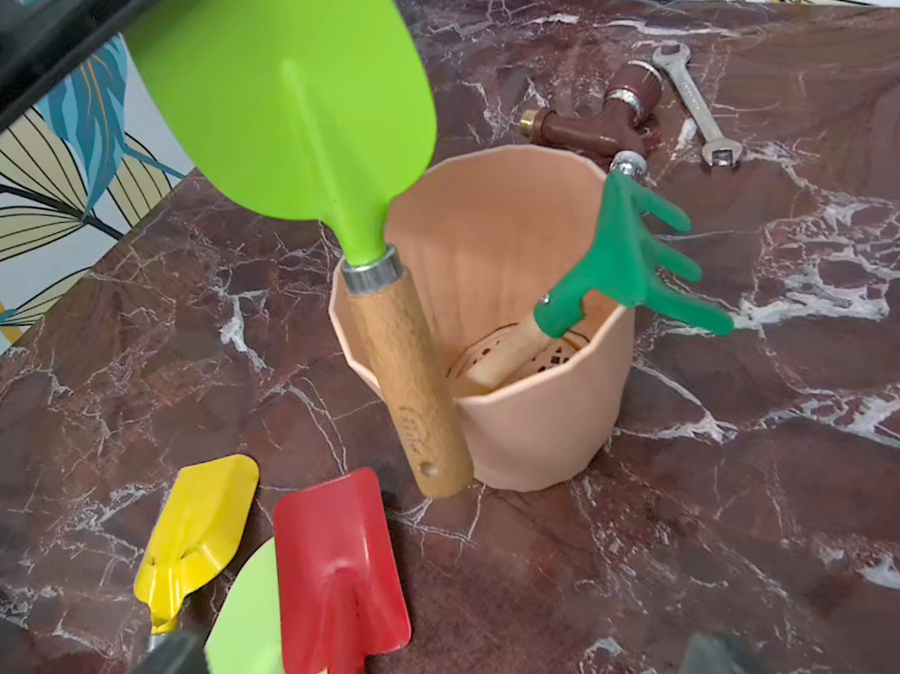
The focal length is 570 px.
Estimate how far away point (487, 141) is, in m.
0.492
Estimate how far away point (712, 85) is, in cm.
44.6
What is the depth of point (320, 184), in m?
0.159
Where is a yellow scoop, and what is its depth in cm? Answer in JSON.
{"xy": [194, 542], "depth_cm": 32.8}
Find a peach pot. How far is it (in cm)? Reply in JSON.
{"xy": [493, 225], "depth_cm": 30.3}
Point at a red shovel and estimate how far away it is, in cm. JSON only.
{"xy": [346, 619], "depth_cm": 29.7}
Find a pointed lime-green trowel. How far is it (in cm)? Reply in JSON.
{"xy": [279, 63], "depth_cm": 14.1}
